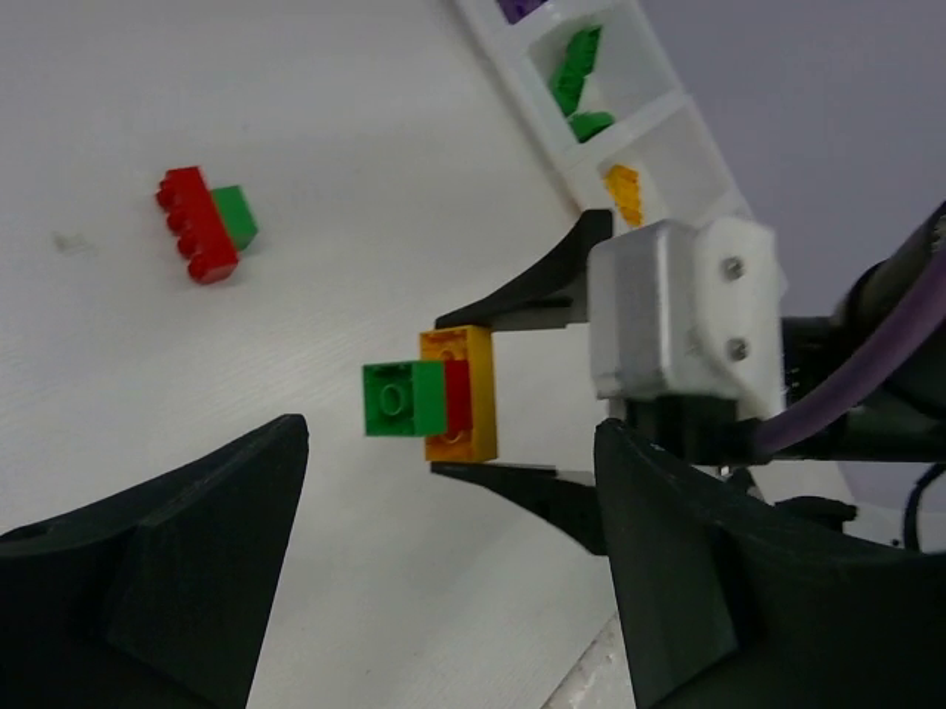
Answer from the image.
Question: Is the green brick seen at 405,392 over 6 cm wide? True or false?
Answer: False.

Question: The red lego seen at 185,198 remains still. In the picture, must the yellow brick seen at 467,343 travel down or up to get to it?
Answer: Up.

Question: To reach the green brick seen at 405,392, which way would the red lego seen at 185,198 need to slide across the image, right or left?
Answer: Right.

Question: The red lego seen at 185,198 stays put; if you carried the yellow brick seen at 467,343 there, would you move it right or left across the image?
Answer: Left.

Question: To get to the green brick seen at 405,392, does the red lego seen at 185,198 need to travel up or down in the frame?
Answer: Down.

